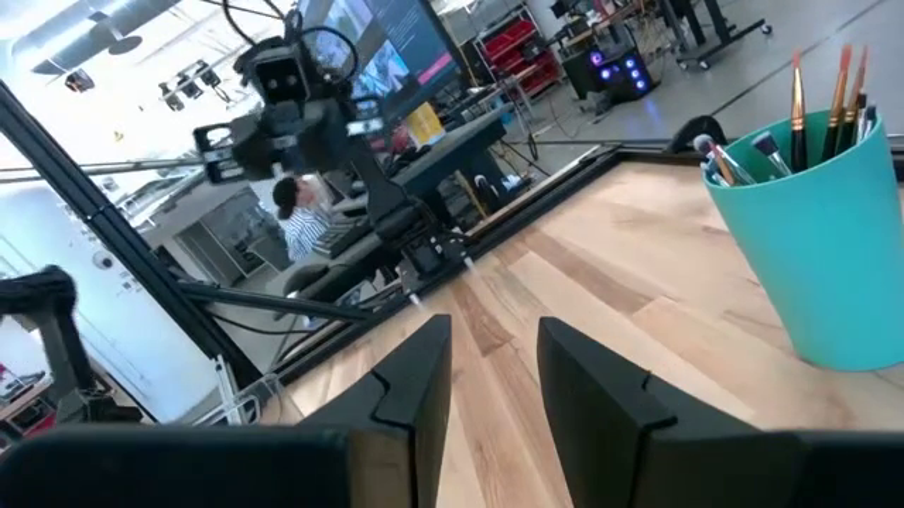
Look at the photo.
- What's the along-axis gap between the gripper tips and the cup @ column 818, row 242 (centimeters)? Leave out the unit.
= 11.6
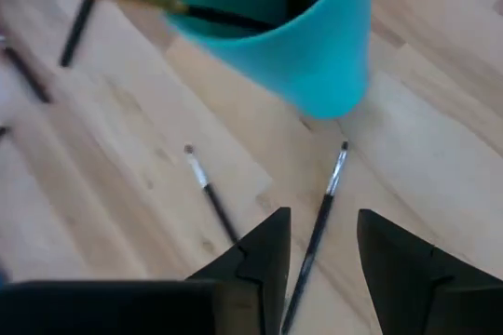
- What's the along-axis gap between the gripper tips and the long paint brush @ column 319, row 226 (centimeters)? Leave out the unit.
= 8.4
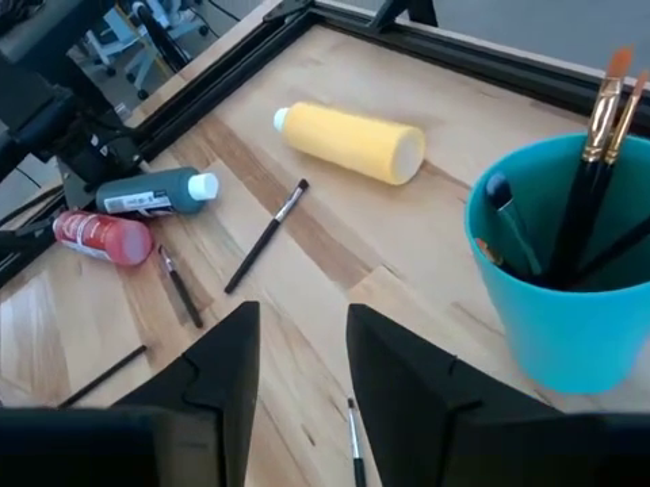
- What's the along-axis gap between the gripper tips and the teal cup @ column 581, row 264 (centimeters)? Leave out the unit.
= 9.0
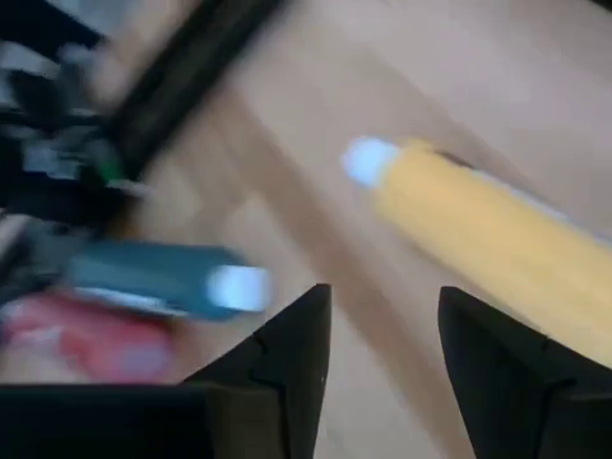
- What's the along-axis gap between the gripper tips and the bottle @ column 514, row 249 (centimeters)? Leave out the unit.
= 6.9
